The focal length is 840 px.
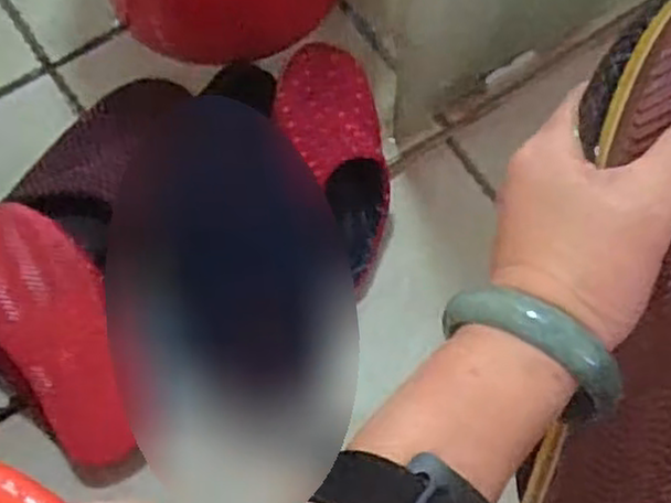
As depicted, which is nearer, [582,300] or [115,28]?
[582,300]

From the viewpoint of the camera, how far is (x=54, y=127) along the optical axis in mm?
887

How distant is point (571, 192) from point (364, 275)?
1.742 feet

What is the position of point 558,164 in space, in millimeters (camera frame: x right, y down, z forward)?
(81, -31, 303)

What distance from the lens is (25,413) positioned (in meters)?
0.79

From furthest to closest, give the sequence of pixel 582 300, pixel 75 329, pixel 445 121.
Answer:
pixel 445 121
pixel 75 329
pixel 582 300

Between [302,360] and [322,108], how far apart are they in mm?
245

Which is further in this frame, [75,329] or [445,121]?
[445,121]

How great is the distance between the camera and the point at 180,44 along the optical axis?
3.137 ft

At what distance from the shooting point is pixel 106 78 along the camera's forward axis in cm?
92.6

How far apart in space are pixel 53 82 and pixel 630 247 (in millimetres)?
756

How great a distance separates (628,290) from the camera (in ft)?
0.93

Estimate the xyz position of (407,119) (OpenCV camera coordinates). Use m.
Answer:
(0.074, -0.135, 0.861)

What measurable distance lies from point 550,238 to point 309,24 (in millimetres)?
720

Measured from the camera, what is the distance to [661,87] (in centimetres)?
29.3

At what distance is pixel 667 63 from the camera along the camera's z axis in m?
0.29

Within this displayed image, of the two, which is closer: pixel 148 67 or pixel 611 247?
pixel 611 247

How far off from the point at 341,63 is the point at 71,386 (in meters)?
0.38

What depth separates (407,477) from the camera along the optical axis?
0.826ft

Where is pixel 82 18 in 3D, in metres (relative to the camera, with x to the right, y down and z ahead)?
(-0.279, -0.258, 0.947)

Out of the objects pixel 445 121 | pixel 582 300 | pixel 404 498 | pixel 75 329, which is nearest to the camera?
pixel 404 498

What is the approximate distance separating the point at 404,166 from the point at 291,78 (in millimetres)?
157

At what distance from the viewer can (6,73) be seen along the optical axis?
0.88 m
